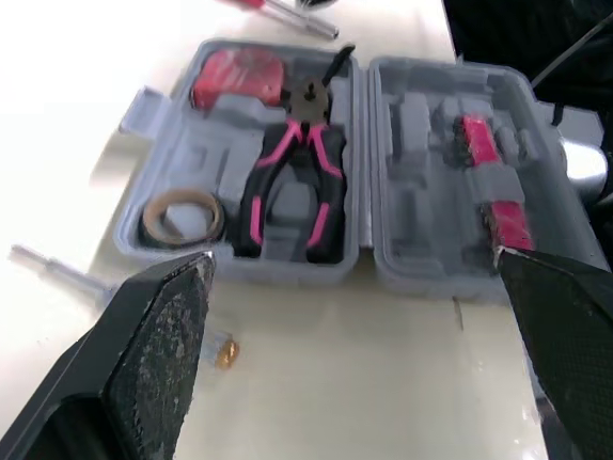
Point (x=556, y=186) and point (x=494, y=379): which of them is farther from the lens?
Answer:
point (x=556, y=186)
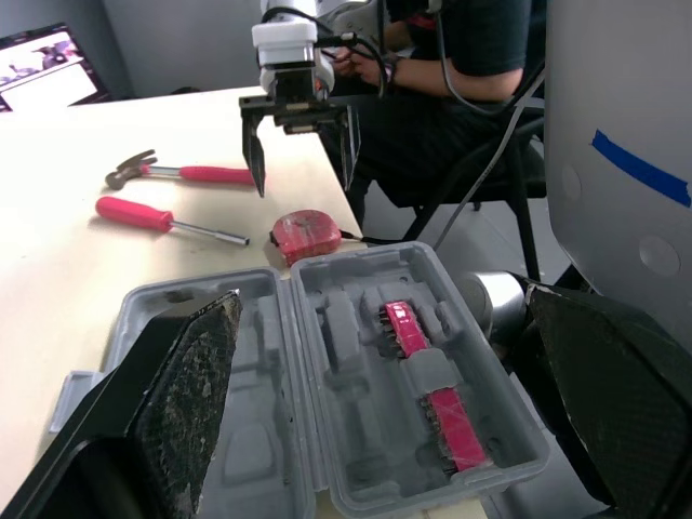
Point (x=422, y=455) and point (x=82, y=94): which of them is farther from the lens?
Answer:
point (x=82, y=94)
